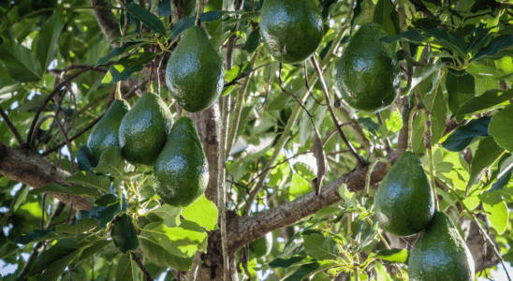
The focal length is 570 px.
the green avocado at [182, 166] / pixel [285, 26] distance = 21.3 cm.
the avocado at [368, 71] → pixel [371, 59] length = 1.7 cm.
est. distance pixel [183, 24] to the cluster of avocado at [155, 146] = 16.3 cm.
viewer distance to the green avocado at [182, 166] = 71.0 cm.
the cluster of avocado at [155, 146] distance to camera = 75.1 cm.
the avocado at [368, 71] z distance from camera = 69.7 cm.
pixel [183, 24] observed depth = 73.4 cm.
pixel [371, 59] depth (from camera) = 70.2 cm.
